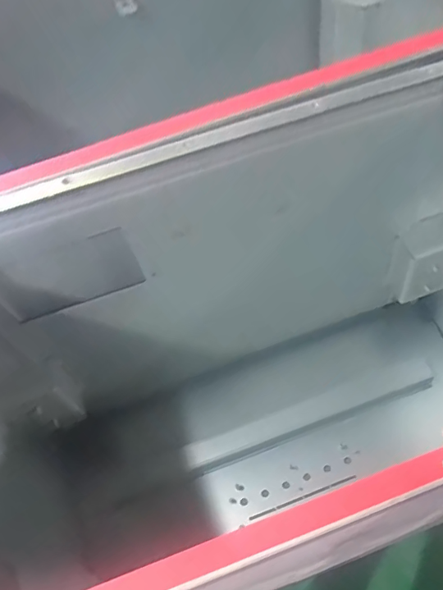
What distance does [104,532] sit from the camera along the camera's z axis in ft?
1.753

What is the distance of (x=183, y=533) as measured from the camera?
1.939 ft

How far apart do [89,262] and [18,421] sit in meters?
0.199

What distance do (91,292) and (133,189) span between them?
0.112 metres

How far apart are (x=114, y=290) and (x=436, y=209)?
0.356 m

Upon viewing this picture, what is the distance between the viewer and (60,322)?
501mm

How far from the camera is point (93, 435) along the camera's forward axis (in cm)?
59.1

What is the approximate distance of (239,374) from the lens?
68.4 cm

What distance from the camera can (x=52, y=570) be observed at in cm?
45.7

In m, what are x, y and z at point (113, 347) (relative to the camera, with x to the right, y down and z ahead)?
(-0.115, 0.072, 0.550)

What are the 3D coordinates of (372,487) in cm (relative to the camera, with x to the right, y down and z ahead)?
(8.1, 10.3, 22.2)

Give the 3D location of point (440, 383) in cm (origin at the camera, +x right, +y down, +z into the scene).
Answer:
(30.4, 12.4, 59.4)

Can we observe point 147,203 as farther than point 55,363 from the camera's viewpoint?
No

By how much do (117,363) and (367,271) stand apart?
1.033 feet

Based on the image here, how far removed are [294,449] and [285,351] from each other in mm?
192

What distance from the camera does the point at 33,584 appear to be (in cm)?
43.0

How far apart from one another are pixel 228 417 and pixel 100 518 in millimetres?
225

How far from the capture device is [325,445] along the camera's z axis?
54.1cm

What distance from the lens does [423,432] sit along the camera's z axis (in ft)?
1.980
